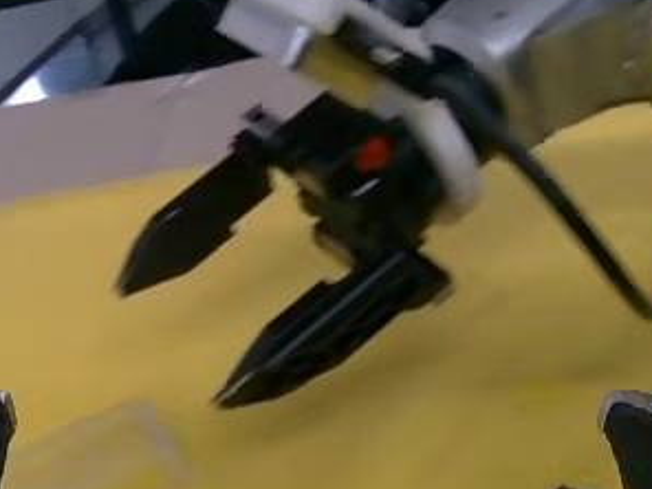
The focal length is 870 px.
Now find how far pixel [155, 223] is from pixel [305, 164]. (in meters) My estimate is 0.068 m.
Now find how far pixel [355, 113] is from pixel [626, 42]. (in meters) My estimate is 0.092 m.
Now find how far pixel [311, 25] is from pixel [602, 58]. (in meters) My estimate is 0.109 m.
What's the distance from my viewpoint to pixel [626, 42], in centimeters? Roughly 30.9 cm from the viewpoint.
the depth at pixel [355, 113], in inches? Looks like 12.0 in.
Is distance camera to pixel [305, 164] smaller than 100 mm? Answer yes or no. no
